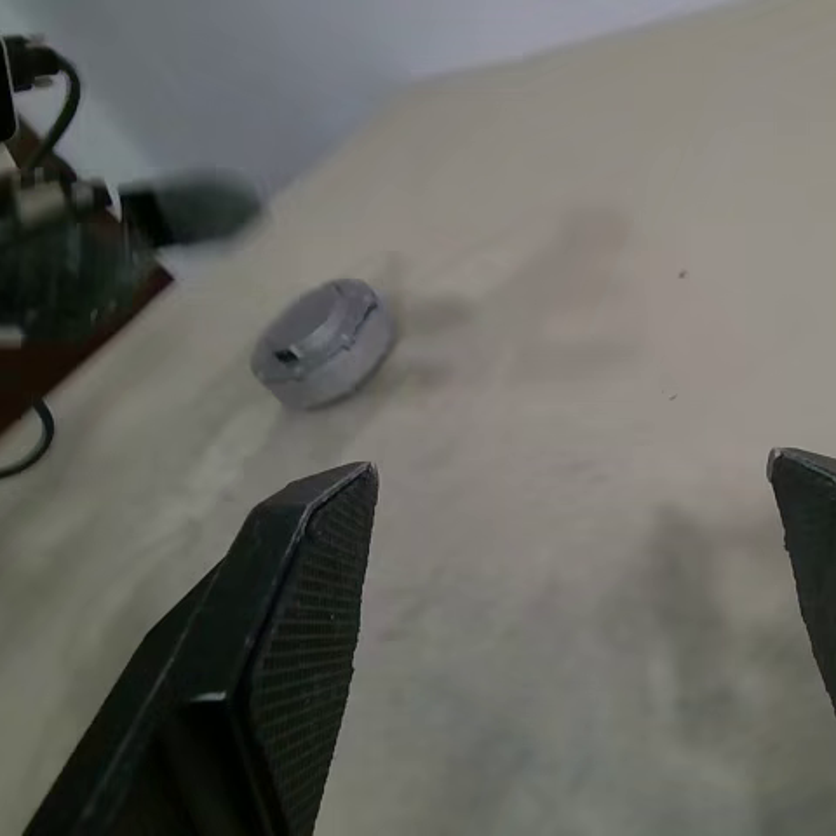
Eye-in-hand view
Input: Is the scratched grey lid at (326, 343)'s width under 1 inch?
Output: nope
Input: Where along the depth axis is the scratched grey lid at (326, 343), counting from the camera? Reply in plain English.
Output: 15.4 inches or so.
